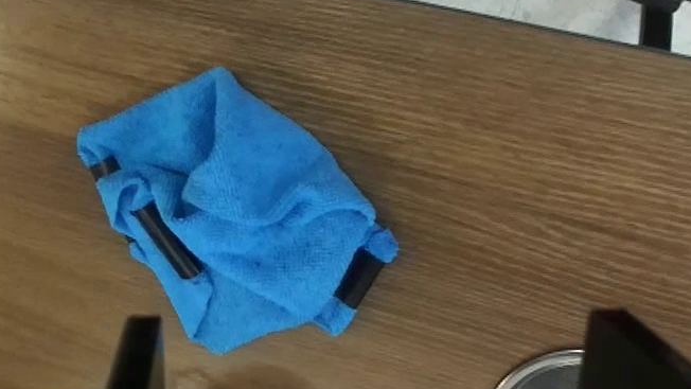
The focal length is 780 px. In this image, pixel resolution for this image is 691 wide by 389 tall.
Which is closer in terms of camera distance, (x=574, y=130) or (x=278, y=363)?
(x=574, y=130)

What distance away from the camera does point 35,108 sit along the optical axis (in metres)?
0.429

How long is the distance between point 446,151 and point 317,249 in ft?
0.267

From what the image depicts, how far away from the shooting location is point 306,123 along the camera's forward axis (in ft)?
1.341

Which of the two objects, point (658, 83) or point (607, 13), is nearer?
point (658, 83)

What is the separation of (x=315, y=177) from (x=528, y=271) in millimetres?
121

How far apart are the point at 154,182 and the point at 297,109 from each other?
0.084 m

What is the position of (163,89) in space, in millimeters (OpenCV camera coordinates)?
(-98, -57, 416)

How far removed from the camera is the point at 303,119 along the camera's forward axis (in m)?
0.409

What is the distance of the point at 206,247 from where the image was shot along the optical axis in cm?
39.2

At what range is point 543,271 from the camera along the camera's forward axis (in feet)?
1.342

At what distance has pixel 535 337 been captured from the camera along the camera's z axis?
16.46 inches

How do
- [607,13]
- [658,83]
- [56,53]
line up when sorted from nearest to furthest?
[658,83], [56,53], [607,13]

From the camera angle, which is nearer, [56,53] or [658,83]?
[658,83]

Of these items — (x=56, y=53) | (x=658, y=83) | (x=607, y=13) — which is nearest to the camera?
(x=658, y=83)

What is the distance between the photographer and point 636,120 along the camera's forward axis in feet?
1.263

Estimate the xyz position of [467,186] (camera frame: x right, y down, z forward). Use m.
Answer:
(0.061, -0.004, 0.404)

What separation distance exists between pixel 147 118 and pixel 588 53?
220 mm

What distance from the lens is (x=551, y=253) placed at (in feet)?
1.333

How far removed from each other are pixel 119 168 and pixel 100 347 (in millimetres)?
116

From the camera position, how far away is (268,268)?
40.2cm

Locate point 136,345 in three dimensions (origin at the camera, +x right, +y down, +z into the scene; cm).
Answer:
(-3.7, 2.7, 13.4)

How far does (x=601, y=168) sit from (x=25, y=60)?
1.009ft
